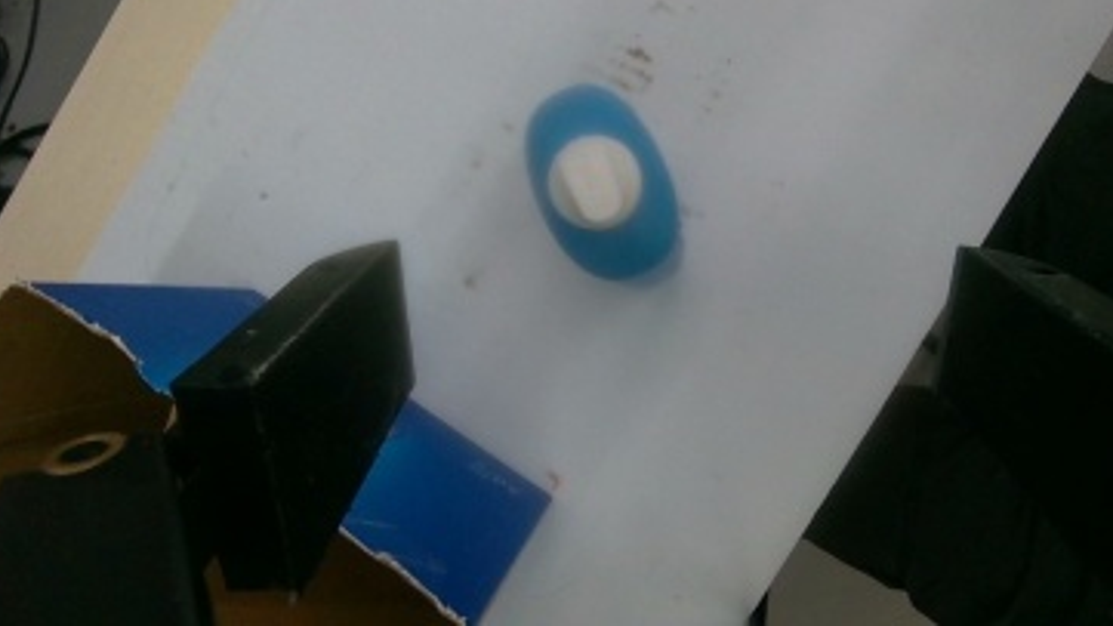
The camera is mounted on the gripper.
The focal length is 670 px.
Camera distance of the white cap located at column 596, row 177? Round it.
~23 cm
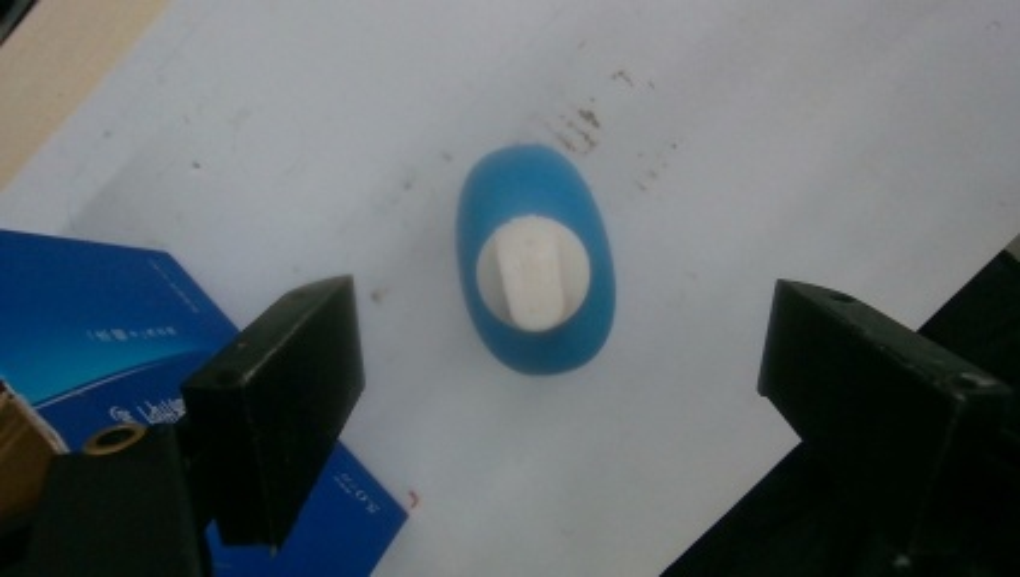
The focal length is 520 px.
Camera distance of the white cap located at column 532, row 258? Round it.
~14 cm
